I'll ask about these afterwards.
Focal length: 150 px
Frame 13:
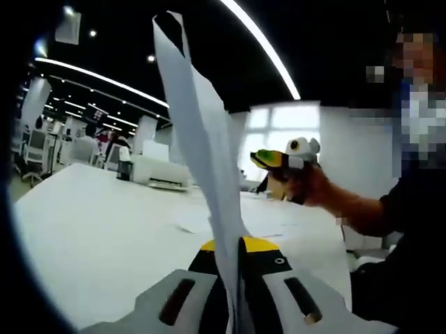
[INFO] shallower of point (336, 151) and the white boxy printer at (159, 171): The white boxy printer at (159, 171)
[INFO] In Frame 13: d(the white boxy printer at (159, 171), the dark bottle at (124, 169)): 206 mm
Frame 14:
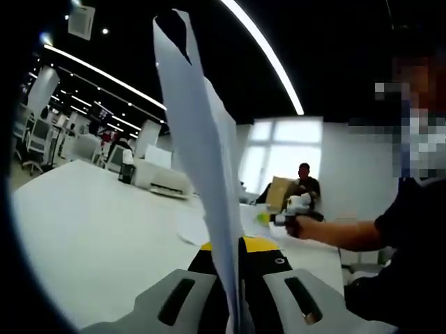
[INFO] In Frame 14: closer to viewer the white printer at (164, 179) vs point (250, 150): The white printer at (164, 179)
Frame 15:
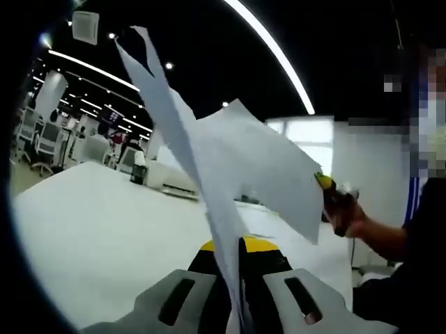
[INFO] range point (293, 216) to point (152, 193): 601 mm
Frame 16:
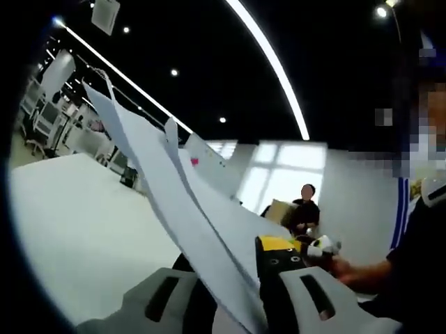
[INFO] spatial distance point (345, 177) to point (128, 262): 2945 mm
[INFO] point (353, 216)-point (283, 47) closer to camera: Point (283, 47)
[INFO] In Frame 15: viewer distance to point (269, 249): 80 mm
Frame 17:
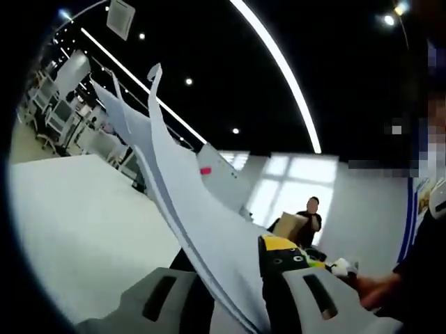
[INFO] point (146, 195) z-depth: 689 mm
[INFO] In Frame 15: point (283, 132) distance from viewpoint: 3070 mm
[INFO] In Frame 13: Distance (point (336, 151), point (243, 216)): 2358 mm
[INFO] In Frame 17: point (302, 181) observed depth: 2784 mm
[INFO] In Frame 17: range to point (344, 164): 2387 mm
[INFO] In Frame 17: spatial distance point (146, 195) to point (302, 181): 2805 mm
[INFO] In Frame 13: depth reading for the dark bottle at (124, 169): 602 mm
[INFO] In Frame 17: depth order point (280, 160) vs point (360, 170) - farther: Point (280, 160)
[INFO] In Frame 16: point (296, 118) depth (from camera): 2172 mm
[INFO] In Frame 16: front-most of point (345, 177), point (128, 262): Point (128, 262)
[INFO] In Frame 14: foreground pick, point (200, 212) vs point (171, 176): Point (200, 212)
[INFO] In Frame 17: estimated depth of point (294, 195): 2727 mm
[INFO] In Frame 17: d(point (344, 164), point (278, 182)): 1516 mm
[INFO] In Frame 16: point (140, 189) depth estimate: 661 mm
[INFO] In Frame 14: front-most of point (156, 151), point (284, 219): Point (284, 219)
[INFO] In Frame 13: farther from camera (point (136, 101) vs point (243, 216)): Point (136, 101)
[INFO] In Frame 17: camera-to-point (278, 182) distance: 3116 mm
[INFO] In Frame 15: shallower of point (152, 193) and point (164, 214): Point (164, 214)
